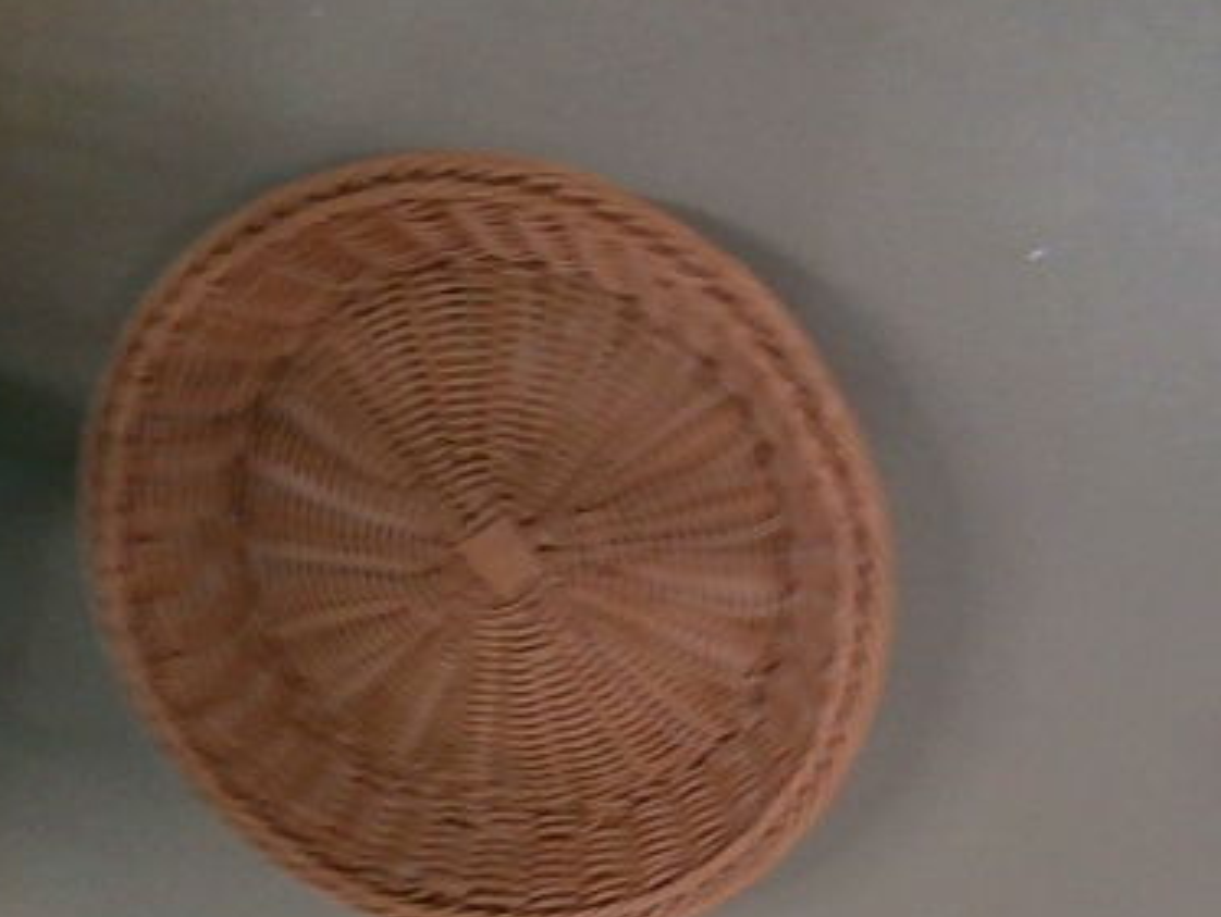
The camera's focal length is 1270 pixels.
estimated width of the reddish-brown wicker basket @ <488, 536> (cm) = 28.9
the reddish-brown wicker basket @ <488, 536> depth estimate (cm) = 47.7
